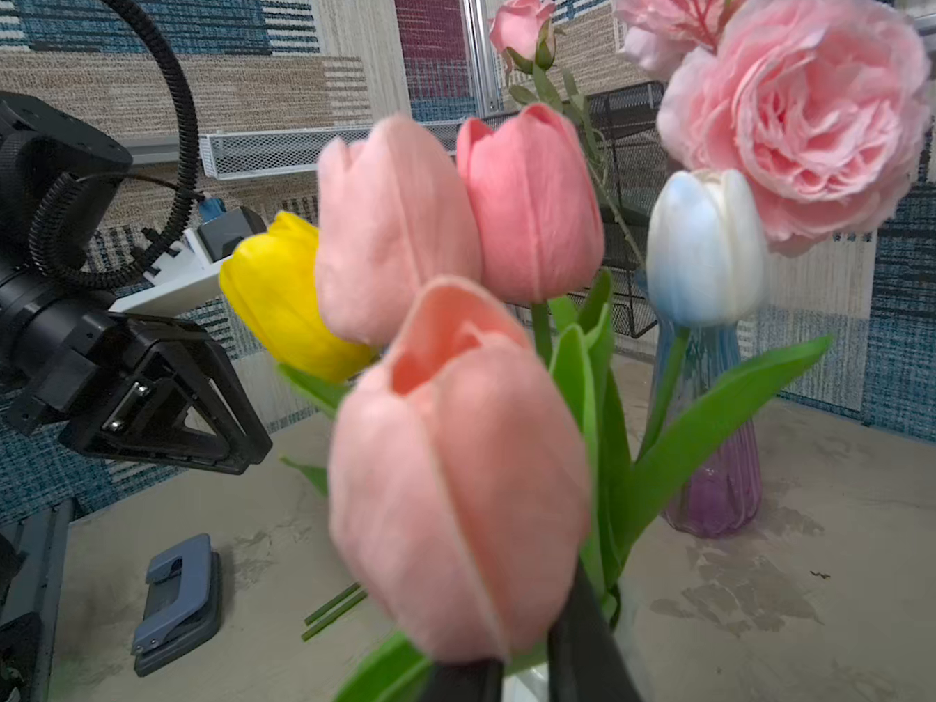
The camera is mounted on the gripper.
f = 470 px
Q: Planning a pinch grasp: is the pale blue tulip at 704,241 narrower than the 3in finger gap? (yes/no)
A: Yes
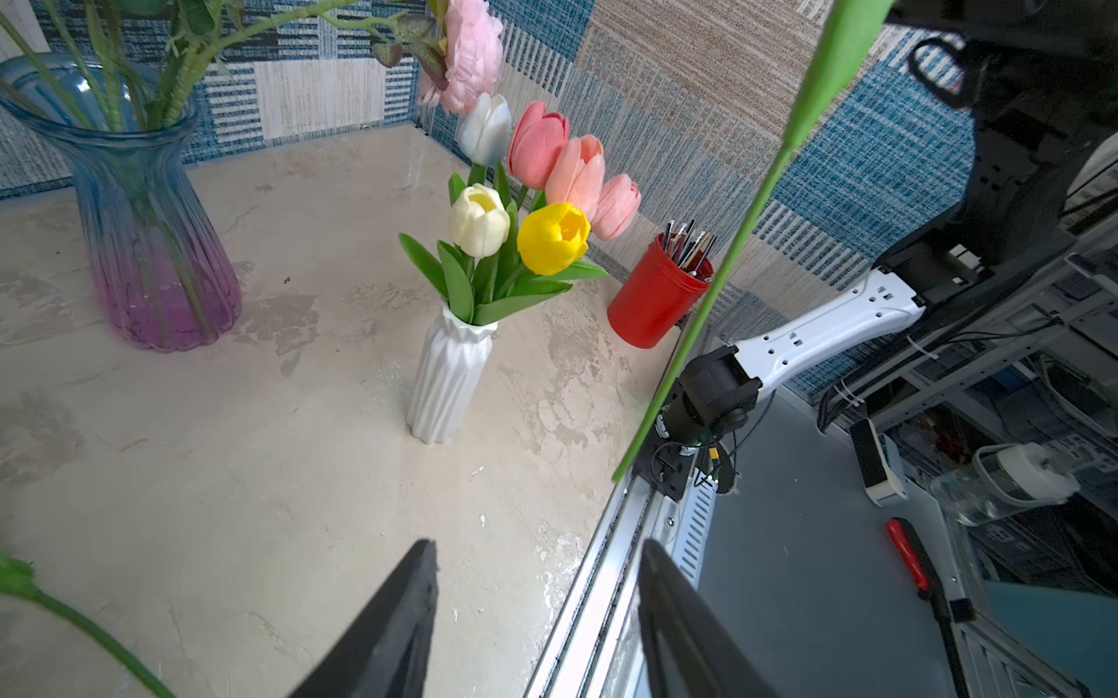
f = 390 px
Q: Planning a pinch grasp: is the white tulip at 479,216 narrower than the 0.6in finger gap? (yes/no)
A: No
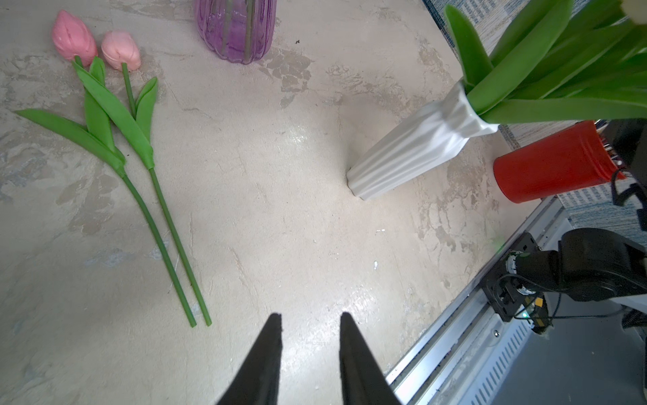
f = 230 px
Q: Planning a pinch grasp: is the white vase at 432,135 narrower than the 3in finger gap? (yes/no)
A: Yes
